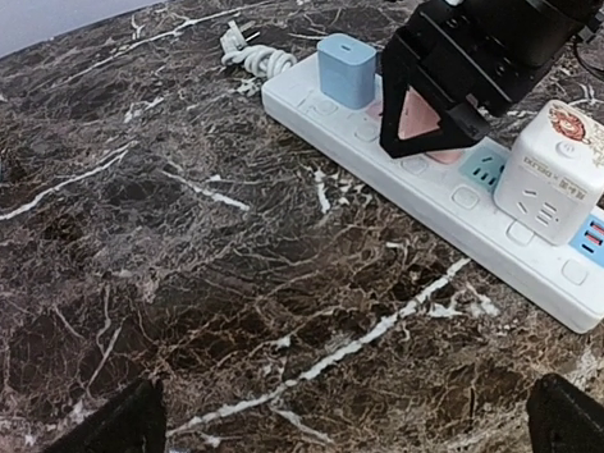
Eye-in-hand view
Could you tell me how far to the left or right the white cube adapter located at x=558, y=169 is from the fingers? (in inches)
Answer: Right: 4.3 inches
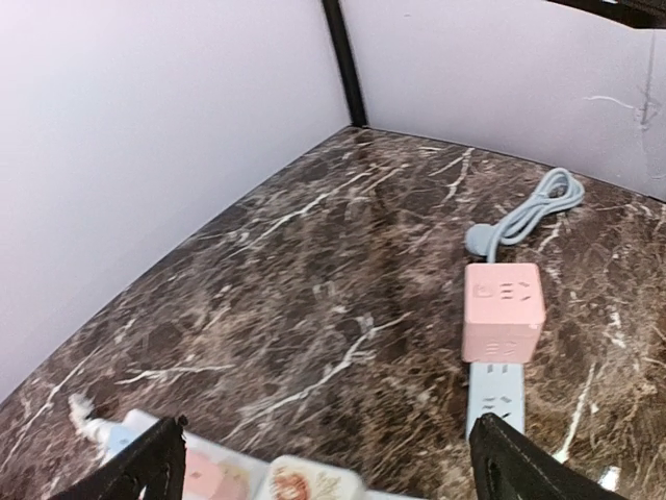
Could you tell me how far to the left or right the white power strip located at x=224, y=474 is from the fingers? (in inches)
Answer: Left: 2.8 inches
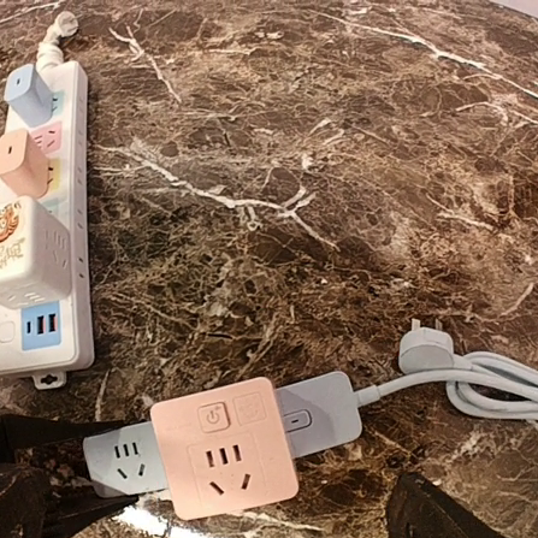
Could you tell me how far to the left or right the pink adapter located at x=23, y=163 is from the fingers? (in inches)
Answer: Left: 5.6 inches
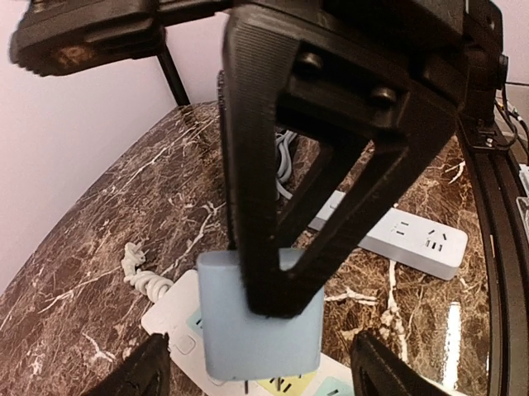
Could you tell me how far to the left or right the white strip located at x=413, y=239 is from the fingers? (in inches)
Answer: Right: 5.5 inches
